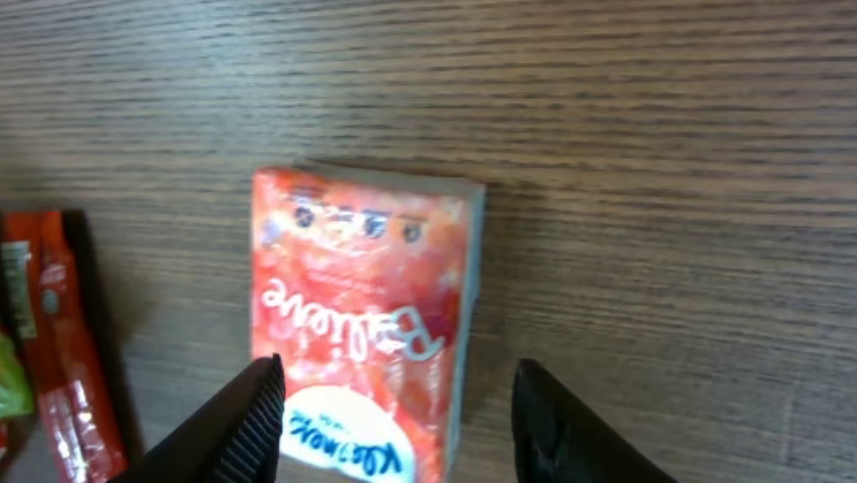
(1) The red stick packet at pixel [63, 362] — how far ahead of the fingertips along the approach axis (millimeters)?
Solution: 60
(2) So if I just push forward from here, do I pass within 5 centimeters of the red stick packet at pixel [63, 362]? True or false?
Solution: False.
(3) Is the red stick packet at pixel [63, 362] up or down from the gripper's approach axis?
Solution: down
